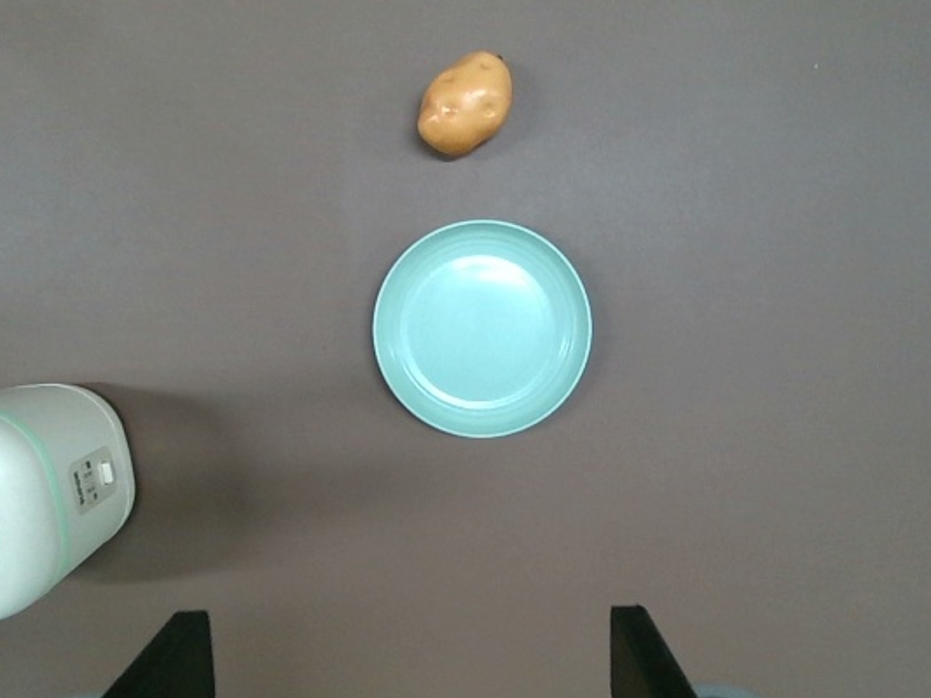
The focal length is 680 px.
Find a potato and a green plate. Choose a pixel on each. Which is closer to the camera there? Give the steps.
Potato: at (465, 105), depth ~ 55.8 cm
Green plate: at (481, 307), depth ~ 62.2 cm
Depths: 55.8 < 62.2
Closer to the camera: potato
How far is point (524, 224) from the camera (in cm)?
62.1
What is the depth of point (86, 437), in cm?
56.0
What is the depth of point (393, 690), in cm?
68.3
